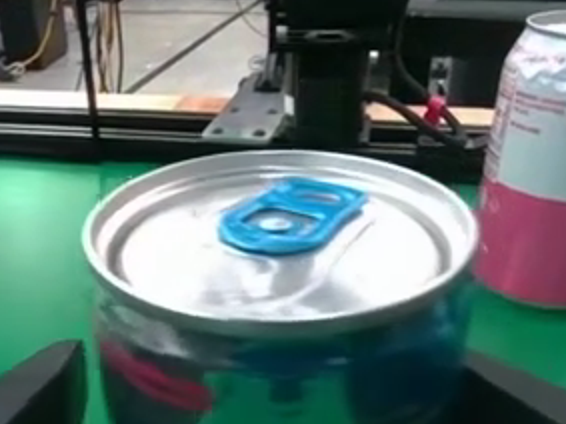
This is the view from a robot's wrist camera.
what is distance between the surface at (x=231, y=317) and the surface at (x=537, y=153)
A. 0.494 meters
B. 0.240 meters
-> B.
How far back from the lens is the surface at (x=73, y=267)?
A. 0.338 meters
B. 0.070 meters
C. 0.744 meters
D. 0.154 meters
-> A.
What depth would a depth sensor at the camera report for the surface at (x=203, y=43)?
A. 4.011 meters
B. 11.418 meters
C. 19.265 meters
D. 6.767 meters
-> A.
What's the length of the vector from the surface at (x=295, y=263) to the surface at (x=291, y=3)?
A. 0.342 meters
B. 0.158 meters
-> A.
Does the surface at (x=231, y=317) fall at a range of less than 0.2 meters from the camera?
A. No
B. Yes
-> B.
